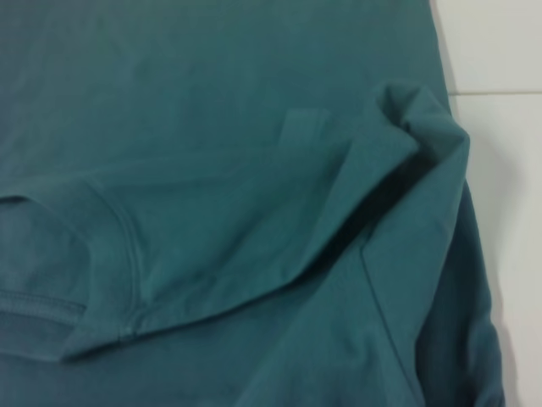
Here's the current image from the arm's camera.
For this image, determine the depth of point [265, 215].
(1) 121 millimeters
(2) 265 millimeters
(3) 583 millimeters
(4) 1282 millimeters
2
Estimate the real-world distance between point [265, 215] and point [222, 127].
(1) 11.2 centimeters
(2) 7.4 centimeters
2
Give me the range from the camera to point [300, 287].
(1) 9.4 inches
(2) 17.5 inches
1
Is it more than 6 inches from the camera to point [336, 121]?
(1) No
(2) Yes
2
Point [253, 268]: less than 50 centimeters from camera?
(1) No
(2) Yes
2
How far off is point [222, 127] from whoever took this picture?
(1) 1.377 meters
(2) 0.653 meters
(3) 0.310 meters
3
